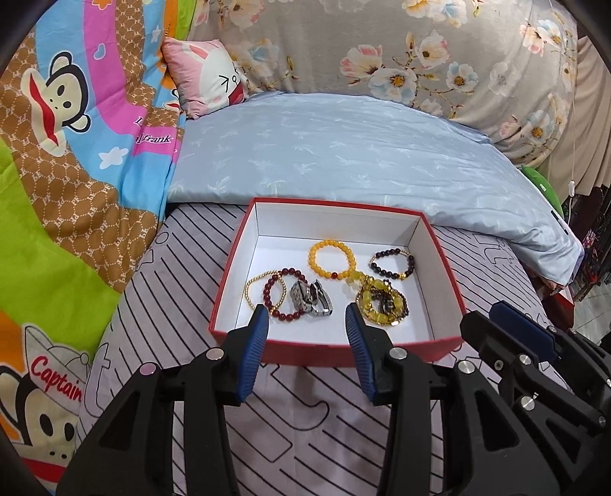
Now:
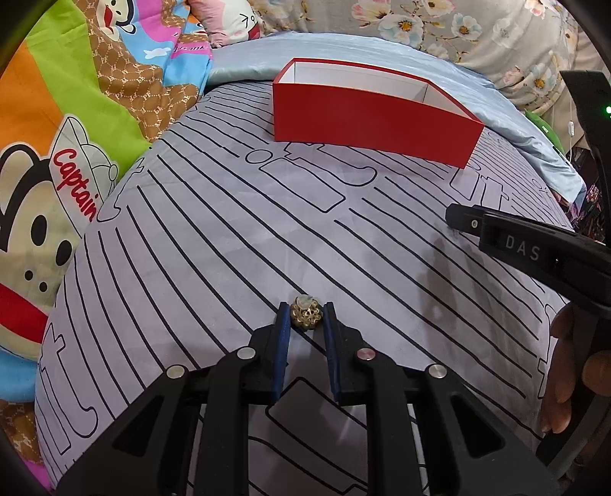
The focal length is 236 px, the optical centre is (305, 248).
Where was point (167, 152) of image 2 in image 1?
[127, 346]
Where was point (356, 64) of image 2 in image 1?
[330, 202]
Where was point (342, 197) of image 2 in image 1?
[288, 444]
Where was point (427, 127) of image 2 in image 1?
hidden
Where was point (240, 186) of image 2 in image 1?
hidden
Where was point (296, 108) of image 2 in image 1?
hidden
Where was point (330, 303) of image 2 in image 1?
out of view
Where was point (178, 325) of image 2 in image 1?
out of view
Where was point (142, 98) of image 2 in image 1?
[99, 231]
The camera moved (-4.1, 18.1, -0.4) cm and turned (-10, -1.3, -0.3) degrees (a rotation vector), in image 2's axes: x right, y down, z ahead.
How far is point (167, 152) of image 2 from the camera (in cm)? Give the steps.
In image 1: (127, 346)
Lens distortion: too large to triangulate
Depth by eye ~ 21.3 cm
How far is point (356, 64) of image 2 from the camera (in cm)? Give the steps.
In image 1: (330, 202)
Lens distortion: too large to triangulate
Depth by eye ~ 27.6 cm
